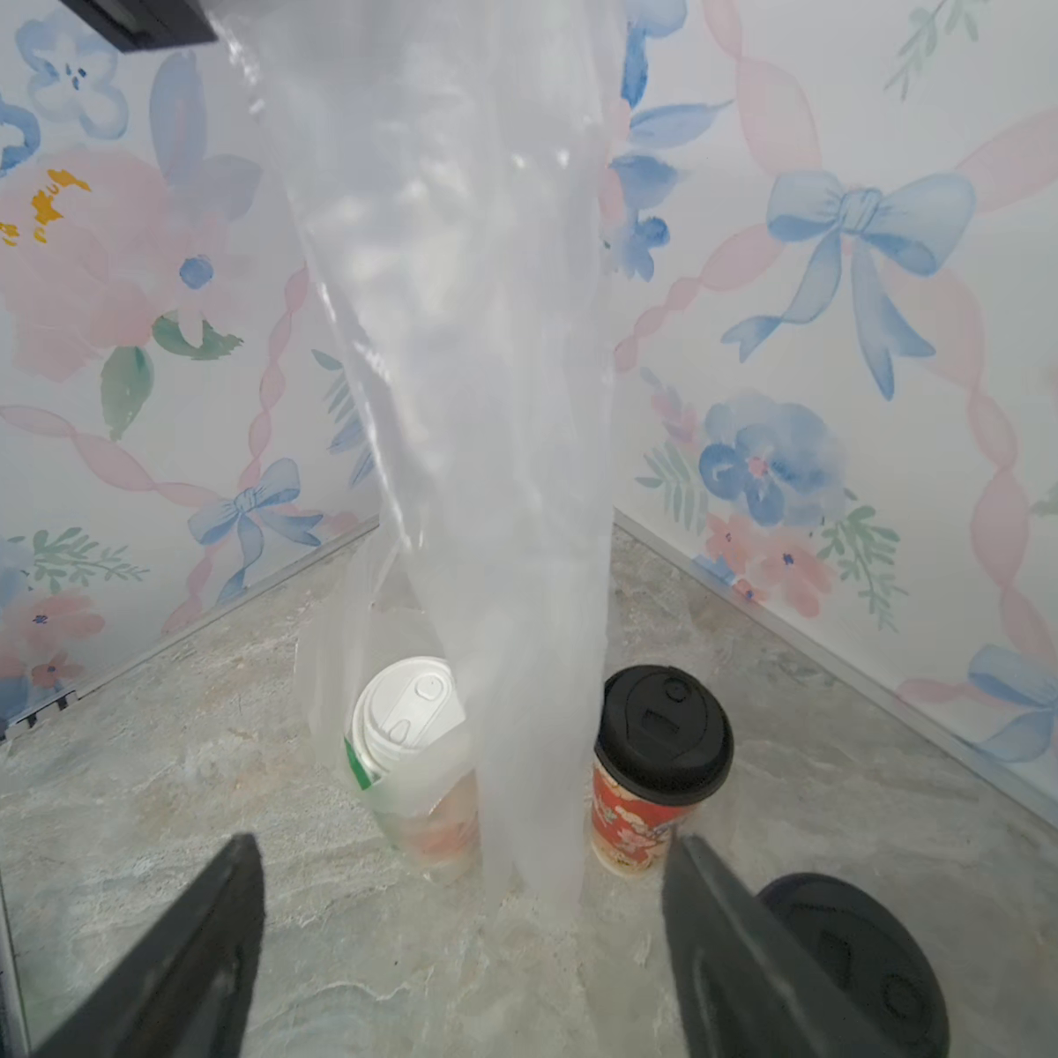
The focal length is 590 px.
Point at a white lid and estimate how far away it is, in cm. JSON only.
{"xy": [410, 711], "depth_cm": 39.0}
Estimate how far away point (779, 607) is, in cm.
66.7
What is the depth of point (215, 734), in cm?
58.9
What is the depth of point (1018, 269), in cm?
40.1
